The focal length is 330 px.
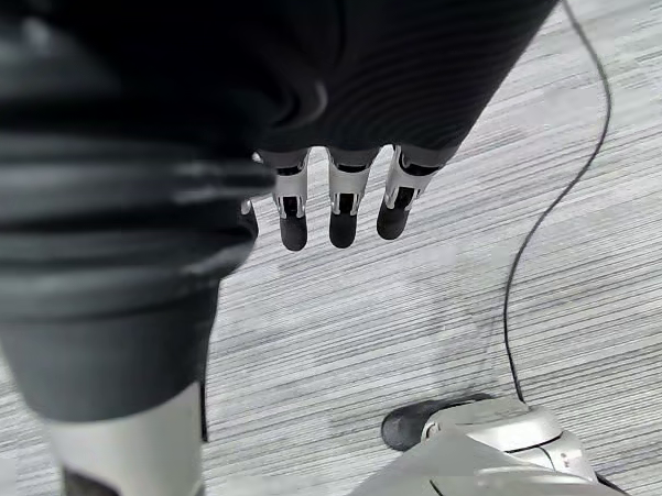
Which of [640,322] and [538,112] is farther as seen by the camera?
[538,112]

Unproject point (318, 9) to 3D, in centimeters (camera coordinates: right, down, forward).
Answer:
(-0.1, -2.8, 4.0)

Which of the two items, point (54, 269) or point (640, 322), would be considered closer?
point (54, 269)

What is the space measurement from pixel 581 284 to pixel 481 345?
166 mm

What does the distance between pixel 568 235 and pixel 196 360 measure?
1.937 ft

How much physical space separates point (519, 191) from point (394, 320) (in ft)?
0.937

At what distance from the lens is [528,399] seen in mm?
464

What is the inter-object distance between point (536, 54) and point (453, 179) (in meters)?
0.265

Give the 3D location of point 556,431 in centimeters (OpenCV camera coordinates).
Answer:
(20.3, 16.6, 29.6)

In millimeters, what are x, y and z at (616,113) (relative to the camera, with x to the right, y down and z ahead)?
(448, -211, 535)

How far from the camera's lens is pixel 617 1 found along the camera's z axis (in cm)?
57.7

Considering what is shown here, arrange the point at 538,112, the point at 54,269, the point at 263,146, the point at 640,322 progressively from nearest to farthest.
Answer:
the point at 54,269
the point at 263,146
the point at 640,322
the point at 538,112

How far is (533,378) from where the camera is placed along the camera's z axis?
471mm

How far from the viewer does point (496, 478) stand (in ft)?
0.578

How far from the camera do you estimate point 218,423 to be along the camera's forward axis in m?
0.558

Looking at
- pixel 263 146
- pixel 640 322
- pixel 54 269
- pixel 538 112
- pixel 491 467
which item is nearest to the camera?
pixel 54 269

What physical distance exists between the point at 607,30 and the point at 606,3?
0.183ft

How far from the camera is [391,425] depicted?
19.06 inches

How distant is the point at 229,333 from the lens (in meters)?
0.598

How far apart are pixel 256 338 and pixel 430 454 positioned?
0.418m

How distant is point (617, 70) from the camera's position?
55.0cm

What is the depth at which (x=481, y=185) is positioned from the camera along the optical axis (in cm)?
55.7

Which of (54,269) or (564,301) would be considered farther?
(564,301)
